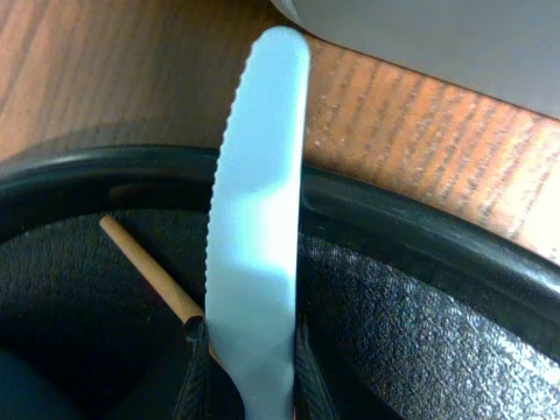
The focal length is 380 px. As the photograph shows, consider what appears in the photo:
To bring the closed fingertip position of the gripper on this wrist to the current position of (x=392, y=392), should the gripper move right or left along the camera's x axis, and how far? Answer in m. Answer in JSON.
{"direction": "right", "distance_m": 0.034}

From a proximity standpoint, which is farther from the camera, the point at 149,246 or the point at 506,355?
the point at 149,246

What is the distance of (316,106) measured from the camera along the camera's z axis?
0.320ft

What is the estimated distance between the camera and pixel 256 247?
84 millimetres

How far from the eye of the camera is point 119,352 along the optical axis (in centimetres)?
11.4

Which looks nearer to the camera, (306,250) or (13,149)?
(306,250)

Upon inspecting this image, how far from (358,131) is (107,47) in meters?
0.083

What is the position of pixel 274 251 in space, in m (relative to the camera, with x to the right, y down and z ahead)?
(-0.001, 0.009, 0.084)

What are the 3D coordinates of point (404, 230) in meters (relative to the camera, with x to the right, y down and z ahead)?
(0.026, 0.004, 0.081)

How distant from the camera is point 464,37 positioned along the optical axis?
0.084m

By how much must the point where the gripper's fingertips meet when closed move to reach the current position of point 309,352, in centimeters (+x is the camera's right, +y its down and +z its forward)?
(1.2, -0.6, -2.0)

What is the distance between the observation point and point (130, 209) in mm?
108

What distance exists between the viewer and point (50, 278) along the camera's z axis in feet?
0.396

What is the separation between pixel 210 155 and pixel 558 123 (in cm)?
7.5

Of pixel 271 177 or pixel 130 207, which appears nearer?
pixel 271 177

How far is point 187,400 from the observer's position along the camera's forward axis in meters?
0.062

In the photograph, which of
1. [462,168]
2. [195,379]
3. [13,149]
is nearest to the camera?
[195,379]

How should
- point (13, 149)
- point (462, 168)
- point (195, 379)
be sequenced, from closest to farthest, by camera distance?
point (195, 379), point (462, 168), point (13, 149)

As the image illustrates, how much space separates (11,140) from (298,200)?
11.4 cm

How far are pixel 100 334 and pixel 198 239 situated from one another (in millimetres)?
48

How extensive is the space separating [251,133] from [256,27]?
0.120 feet

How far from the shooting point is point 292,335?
0.280ft

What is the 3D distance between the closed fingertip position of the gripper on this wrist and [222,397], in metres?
0.015

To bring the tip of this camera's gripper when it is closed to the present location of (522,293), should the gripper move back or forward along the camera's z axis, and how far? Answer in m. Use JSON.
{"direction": "back", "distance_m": 0.018}

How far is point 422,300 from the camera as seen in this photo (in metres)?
0.089

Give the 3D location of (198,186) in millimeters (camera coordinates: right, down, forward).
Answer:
(-20, -6, 92)

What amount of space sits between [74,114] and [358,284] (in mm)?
104
